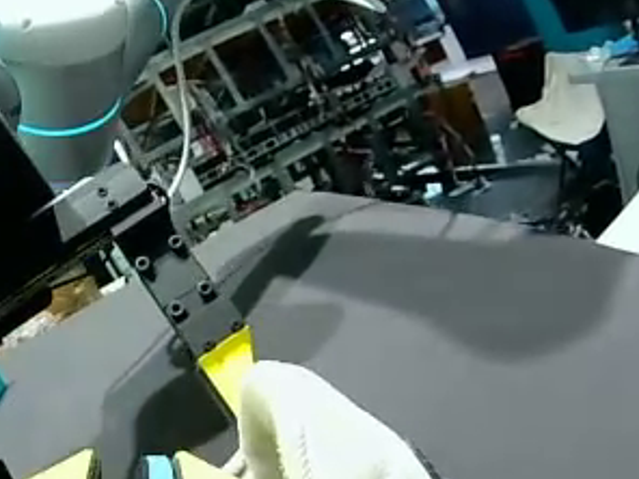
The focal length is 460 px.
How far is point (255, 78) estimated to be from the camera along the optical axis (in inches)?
92.25

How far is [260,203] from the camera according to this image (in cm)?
237.7

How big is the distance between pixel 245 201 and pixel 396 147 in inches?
45.25

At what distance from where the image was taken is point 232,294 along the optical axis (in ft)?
1.757

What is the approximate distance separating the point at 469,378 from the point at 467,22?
550.0 centimetres

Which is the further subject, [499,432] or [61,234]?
[499,432]

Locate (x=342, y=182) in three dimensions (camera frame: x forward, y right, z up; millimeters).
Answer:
(2565, 136, 316)

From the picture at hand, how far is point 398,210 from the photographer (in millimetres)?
560

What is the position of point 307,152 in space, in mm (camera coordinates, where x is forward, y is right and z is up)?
(2341, -47, 445)

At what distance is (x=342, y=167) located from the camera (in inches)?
101.00

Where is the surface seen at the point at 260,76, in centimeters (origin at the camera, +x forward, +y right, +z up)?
(235.0, -27.1, 87.4)

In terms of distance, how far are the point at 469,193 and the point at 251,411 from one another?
2734mm

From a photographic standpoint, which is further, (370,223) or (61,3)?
(370,223)

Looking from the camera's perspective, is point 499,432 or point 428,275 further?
point 428,275

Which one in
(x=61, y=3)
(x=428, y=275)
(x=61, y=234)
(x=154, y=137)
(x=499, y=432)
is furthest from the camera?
(x=154, y=137)

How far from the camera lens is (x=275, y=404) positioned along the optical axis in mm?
103

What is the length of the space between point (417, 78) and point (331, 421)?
9.229ft

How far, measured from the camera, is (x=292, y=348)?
14.19 inches

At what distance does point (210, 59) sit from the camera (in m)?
2.152

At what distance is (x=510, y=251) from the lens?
0.352 metres

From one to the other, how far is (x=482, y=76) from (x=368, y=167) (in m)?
3.078

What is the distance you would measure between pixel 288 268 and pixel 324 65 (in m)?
2.183

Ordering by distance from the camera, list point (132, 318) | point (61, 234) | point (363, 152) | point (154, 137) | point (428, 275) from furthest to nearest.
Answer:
point (363, 152) → point (154, 137) → point (132, 318) → point (428, 275) → point (61, 234)
